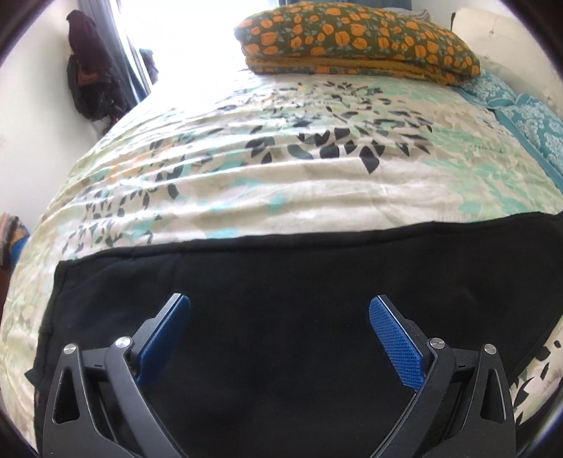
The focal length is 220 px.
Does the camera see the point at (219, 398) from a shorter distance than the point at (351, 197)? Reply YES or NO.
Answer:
YES.
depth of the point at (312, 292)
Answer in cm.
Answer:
~15.1 cm.
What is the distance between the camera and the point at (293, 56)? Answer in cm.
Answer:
~55.3 cm.
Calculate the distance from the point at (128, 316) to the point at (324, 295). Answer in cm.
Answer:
~16.3 cm.
